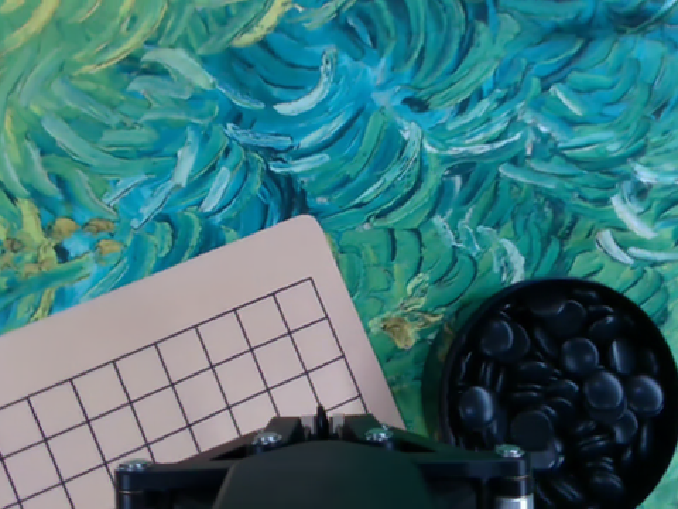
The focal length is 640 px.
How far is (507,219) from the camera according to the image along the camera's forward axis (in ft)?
1.247

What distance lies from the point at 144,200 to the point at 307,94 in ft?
0.358

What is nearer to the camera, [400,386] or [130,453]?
[130,453]

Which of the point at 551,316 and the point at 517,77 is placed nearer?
the point at 551,316

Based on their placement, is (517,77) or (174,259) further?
(517,77)

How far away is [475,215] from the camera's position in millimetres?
377

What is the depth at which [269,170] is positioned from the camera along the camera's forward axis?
35.9cm

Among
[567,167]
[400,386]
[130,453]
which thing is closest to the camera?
[130,453]

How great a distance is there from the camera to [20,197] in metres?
0.336

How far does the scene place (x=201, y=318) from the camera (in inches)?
13.61

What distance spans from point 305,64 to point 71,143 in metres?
0.137

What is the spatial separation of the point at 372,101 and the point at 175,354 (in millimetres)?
181

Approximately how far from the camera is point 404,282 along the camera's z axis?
367 millimetres

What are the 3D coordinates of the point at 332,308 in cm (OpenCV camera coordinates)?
(-0.4, 3.1, 35.8)

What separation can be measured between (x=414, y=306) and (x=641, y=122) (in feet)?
0.604

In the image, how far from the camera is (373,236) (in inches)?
14.40

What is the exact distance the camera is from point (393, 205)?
14.54 inches

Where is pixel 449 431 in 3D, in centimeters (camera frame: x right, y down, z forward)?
(5.6, 8.9, 32.1)

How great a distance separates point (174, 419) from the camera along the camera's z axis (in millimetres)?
339

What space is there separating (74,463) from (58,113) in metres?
0.185

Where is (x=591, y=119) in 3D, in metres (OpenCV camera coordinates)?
(0.153, -0.082, 0.394)

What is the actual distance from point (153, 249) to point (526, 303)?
201 mm

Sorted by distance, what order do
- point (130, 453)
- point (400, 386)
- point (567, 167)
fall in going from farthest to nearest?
point (567, 167) > point (400, 386) > point (130, 453)
